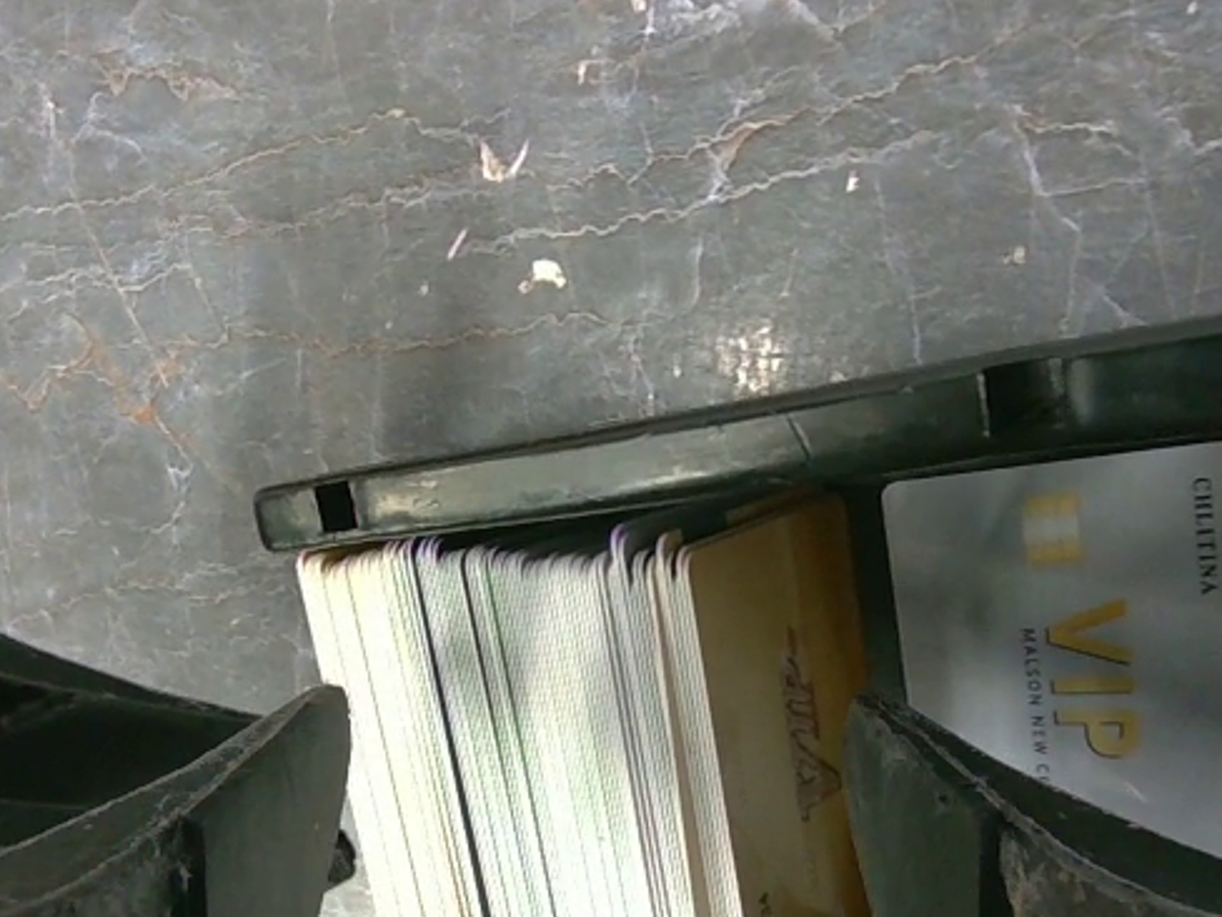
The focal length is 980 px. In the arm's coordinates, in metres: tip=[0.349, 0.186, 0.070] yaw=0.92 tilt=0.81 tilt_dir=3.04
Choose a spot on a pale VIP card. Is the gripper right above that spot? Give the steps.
Pale VIP card: at (1085, 652)
Going straight down, the gripper lands at: (596, 704)
Offset right in the image ≈ 0.066 m
Offset up in the image ≈ 0.005 m
Image right, in the arm's axes = (cos(yaw), sin(yaw)) = (cos(0.92), sin(0.92)) = (0.606, 0.796)
Image up, in the arm's axes = (-sin(yaw), cos(yaw)) = (-0.796, 0.606)
Move = offset right × image right + offset up × image up = 0.066 × (0.606, 0.796) + 0.005 × (-0.796, 0.606) = (0.036, 0.056) m
Goal = tip + move = (0.349, 0.186) + (0.036, 0.056) = (0.385, 0.242) m
Length of the move = √(0.036² + 0.056²) = 0.067 m
Lined up (within 0.02 m)? 0.067 ≥ 0.02, so no
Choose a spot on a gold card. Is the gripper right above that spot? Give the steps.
Gold card: at (785, 740)
Going straight down, the gripper lands at: (596, 704)
Offset right in the image ≈ 0.025 m
Offset up in the image ≈ -0.008 m
Image right, in the arm's axes = (cos(yaw), sin(yaw)) = (cos(0.92), sin(0.92)) = (0.606, 0.796)
Image up, in the arm's axes = (-sin(yaw), cos(yaw)) = (-0.796, 0.606)
Move = offset right × image right + offset up × image up = 0.025 × (0.606, 0.796) + (-0.008) × (-0.796, 0.606) = (0.022, 0.015) m
Goal = tip + move = (0.349, 0.186) + (0.022, 0.015) = (0.371, 0.201) m
Length of the move = √(0.022² + 0.015²) = 0.027 m
Lined up (within 0.02 m)? 0.027 ≥ 0.02, so no
